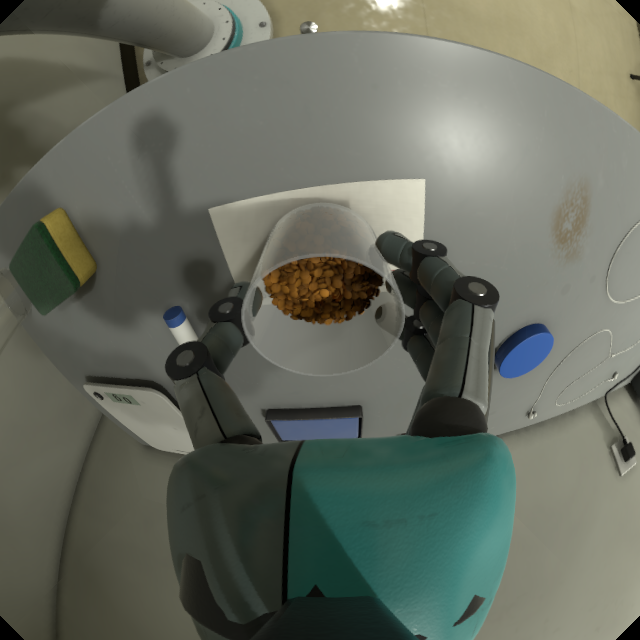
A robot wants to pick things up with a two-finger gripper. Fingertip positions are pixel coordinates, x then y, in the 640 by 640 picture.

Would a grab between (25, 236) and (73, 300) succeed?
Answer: Yes

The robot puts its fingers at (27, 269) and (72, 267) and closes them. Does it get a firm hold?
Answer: No

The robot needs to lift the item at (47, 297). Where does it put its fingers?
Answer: [[31, 222], [79, 297]]

